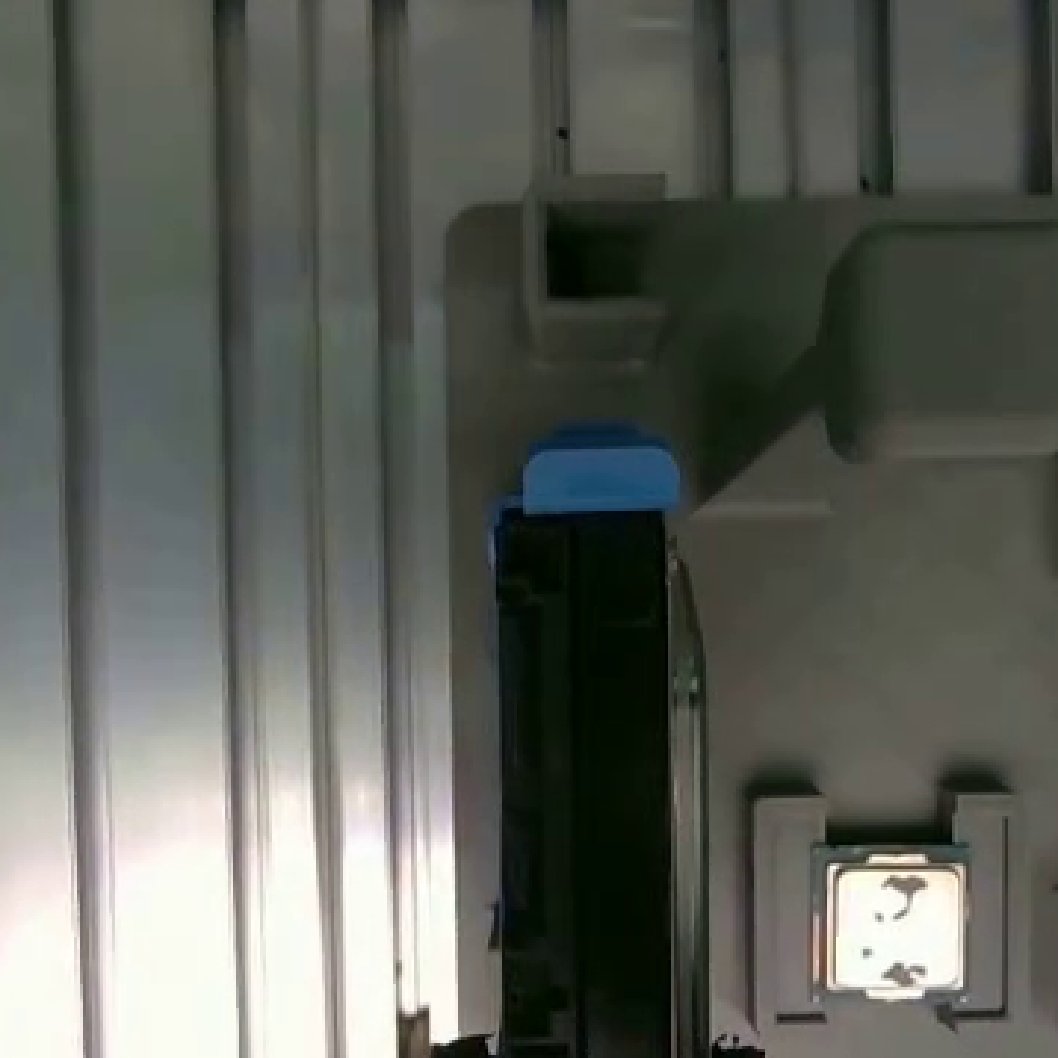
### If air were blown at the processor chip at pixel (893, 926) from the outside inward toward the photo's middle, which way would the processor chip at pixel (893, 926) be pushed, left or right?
Left

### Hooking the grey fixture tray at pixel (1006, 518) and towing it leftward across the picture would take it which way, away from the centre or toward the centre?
Toward the centre

